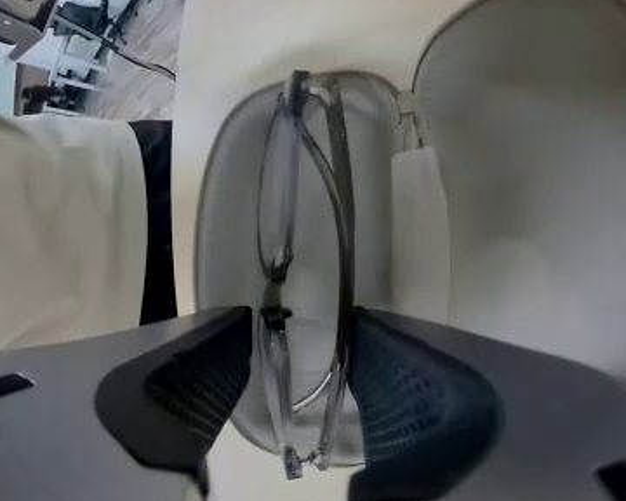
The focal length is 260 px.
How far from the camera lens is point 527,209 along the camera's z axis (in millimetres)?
85

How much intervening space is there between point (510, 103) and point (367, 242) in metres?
0.09

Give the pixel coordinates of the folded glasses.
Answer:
[301,237]

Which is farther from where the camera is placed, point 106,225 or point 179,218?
point 106,225

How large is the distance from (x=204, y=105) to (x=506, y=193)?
21.1 cm

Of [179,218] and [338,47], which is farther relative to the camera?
[179,218]

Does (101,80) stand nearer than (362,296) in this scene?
No

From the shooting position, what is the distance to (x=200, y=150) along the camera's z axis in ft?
0.61

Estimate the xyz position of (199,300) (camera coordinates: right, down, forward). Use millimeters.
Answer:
(-85, 40, 196)

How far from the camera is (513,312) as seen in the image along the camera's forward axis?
94 millimetres

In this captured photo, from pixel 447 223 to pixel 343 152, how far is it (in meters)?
0.06

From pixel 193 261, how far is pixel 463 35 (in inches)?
8.73

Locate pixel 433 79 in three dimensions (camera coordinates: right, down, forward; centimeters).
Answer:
(5.4, -7.0, 9.1)

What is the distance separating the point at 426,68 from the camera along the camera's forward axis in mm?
92

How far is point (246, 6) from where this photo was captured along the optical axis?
0.14m

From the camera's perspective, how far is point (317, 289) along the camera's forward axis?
136 mm

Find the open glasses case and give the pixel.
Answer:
(553, 220)

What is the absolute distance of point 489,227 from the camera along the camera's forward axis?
94mm

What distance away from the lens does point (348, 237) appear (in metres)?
0.13
